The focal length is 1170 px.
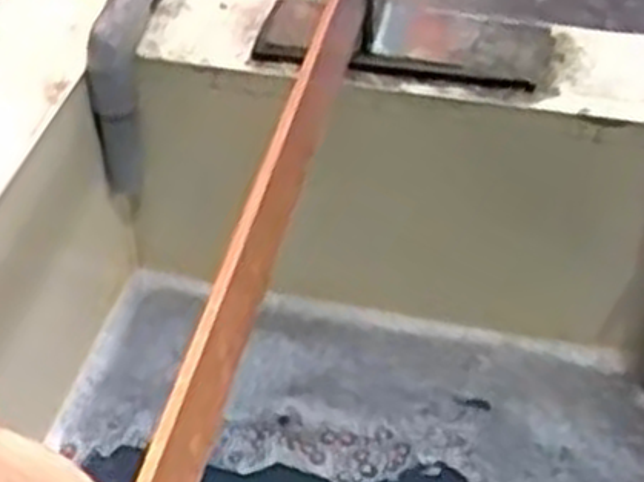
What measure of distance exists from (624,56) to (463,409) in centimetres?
28.5

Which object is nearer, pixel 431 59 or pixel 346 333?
pixel 431 59

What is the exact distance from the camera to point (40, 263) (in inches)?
38.82

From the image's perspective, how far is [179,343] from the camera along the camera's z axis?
3.070ft

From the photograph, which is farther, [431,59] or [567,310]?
[567,310]

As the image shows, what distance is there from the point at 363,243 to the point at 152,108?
19.7 cm

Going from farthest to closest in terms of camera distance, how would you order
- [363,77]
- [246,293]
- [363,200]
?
1. [363,200]
2. [363,77]
3. [246,293]

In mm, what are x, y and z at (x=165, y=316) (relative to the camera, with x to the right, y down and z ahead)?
(-127, 62, 945)

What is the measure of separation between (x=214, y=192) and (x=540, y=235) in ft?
0.82

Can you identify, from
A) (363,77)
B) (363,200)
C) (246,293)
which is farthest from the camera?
(363,200)

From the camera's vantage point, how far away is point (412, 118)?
33.26 inches

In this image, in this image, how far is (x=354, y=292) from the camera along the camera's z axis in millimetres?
961

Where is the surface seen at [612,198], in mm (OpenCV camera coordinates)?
(203, -29, 844)

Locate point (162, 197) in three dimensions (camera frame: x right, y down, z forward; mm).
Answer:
(-130, -36, 948)

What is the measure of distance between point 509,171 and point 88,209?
332mm

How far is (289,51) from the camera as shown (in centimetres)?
83.4

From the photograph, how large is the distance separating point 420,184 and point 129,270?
279 mm

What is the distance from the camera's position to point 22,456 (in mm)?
369

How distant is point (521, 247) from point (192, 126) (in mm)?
264

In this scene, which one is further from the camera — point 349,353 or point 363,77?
point 349,353

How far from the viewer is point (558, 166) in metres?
0.84

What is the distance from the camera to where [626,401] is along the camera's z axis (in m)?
0.92

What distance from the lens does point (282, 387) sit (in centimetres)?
90.6
